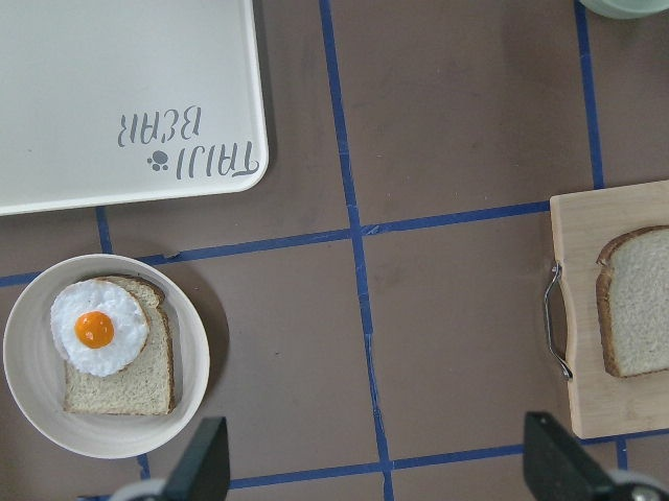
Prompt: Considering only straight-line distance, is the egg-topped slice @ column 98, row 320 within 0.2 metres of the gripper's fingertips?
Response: no

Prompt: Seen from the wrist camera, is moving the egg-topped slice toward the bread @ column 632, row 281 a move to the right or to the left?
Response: right

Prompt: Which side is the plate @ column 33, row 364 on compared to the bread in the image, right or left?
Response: left

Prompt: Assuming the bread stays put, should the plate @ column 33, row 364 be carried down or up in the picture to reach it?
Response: up

